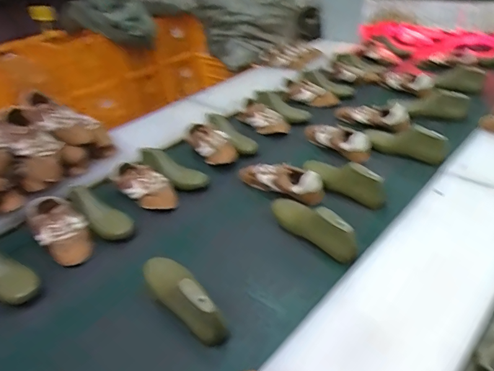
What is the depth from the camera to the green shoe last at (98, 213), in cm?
107.8
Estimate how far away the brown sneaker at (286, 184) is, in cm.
115.9
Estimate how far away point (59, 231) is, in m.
0.979
